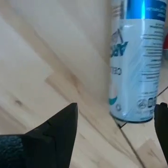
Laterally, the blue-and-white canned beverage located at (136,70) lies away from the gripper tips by 2 cm right.
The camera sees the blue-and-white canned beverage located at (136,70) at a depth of 15 cm.
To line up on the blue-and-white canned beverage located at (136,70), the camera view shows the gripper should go up.
